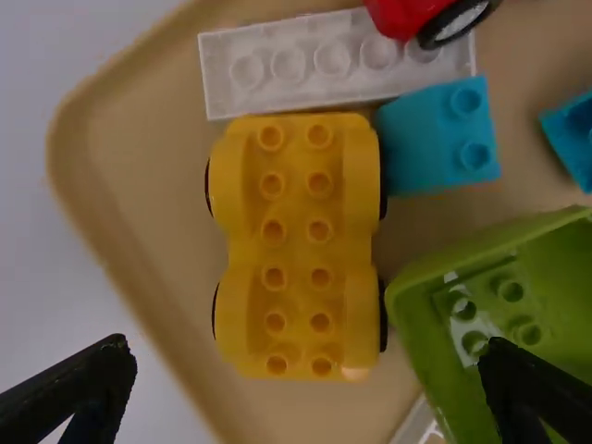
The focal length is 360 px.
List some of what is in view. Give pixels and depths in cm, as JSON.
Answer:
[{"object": "tray", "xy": [140, 121], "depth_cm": 15.2}]

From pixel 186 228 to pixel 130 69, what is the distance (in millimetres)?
68

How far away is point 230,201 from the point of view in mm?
123

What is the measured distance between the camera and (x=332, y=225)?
4.88 inches

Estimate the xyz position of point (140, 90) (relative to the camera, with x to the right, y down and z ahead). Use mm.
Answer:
(-69, -57, 151)

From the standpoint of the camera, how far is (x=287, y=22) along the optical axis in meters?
0.132

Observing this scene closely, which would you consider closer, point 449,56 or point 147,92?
point 449,56

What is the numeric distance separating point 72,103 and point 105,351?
11.0 centimetres

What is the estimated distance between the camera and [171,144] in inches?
5.99

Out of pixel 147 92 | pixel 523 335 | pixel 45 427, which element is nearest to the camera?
pixel 45 427

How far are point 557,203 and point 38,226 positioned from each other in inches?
8.69

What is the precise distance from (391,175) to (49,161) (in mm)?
139

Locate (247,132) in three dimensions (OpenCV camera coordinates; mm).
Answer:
(-19, -32, 124)

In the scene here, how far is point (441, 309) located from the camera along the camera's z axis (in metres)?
0.118

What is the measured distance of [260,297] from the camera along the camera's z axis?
0.425 feet

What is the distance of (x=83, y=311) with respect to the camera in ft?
0.541

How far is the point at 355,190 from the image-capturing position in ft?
0.388

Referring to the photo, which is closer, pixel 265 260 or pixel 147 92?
pixel 265 260
